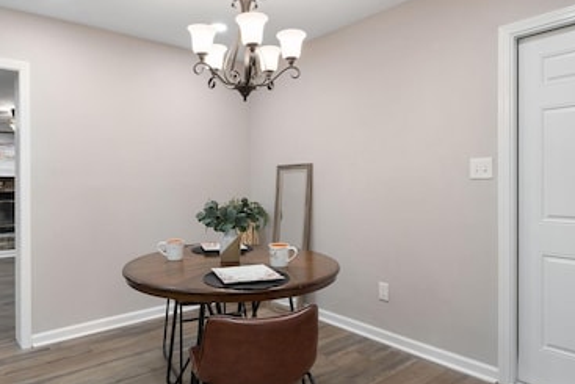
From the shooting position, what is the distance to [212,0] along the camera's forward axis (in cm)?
261

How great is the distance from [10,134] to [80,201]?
5.30 m

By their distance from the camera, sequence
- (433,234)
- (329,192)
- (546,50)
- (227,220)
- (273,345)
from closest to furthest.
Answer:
(273,345) → (227,220) → (546,50) → (433,234) → (329,192)

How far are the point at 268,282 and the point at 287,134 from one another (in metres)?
2.26

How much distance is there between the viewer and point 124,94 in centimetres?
314

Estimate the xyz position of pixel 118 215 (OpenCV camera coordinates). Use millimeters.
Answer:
(-1460, 200, 3139)

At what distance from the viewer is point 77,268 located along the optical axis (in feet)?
9.53

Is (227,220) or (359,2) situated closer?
(227,220)

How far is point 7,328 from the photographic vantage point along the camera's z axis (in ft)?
9.97

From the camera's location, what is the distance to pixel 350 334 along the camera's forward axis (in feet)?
10.5

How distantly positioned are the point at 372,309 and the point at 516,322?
37.6 inches

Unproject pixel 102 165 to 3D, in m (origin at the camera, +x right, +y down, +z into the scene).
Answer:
(-1.55, -0.22, 3.03)

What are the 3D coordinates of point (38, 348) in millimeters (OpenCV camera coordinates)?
(-1851, 1158, 2660)

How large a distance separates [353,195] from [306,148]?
65 cm

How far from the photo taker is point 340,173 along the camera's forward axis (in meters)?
3.29

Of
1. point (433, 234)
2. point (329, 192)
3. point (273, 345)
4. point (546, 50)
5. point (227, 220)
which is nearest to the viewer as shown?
point (273, 345)

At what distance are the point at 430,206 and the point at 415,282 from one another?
1.81 ft

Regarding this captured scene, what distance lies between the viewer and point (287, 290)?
1.62 m

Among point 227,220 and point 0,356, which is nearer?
point 227,220

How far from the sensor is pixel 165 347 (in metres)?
2.60

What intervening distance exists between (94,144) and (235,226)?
5.67ft

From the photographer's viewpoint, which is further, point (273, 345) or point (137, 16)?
point (137, 16)

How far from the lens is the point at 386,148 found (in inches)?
117
